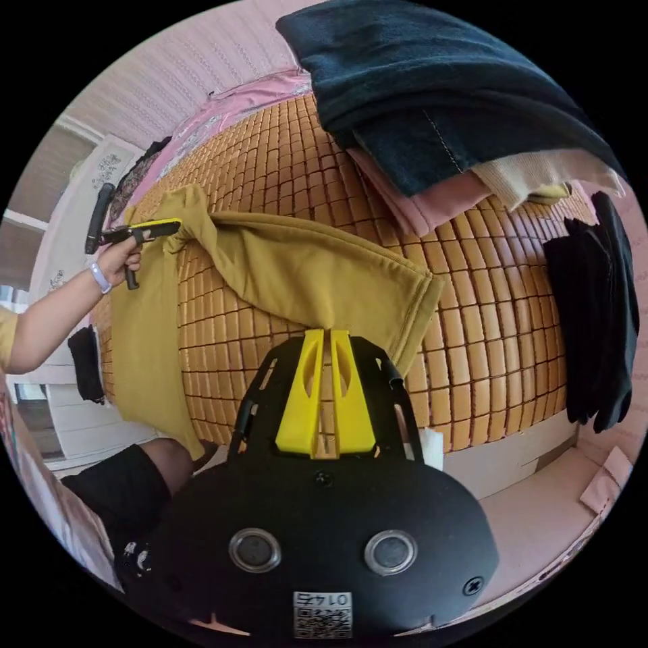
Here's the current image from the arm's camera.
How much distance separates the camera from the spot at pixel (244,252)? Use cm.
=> Approximately 25.9 centimeters
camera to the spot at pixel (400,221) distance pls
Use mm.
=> Approximately 168 millimeters
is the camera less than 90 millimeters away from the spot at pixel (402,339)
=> Nope
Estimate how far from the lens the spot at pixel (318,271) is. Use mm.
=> Approximately 221 millimeters
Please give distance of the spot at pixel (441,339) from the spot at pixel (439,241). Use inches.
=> Approximately 4.8 inches
